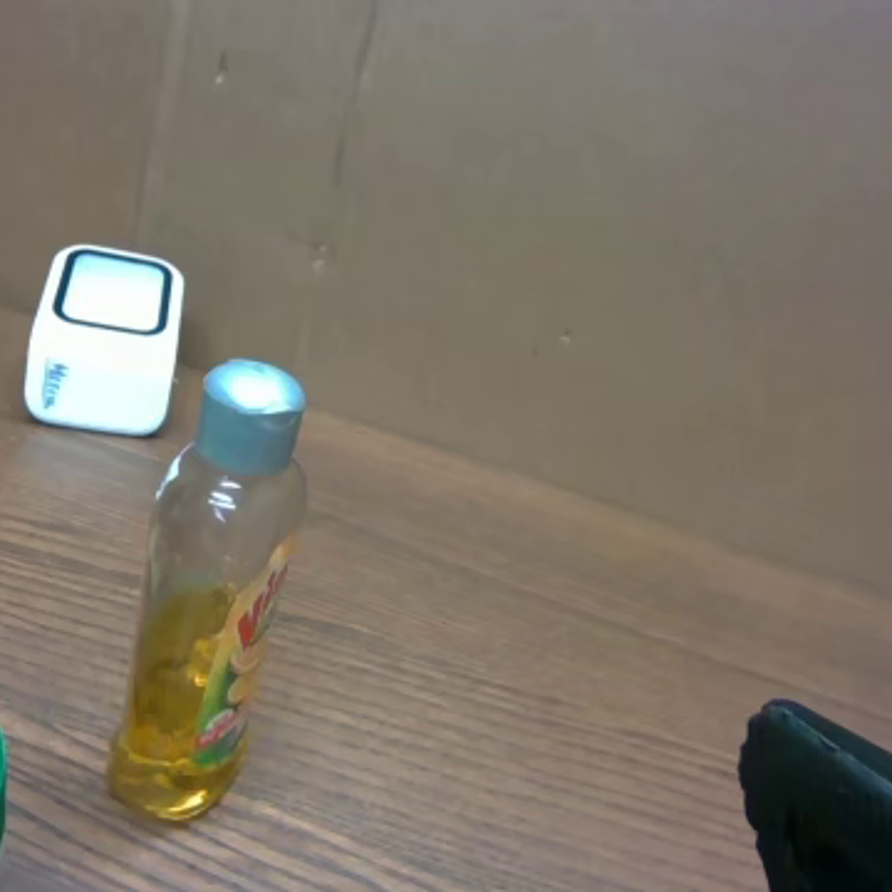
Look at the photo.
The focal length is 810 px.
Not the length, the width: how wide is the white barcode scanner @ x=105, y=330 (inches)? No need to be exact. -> Looks like 3 inches.
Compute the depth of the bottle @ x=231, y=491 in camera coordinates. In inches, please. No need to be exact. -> It's roughly 9 inches from the lens.
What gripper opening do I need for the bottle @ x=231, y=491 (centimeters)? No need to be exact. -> I'd say 4 centimeters.
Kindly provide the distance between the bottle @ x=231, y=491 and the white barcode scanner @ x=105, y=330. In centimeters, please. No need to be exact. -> My estimate is 31 centimeters.
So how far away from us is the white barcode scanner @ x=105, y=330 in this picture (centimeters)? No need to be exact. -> It's about 51 centimeters away.
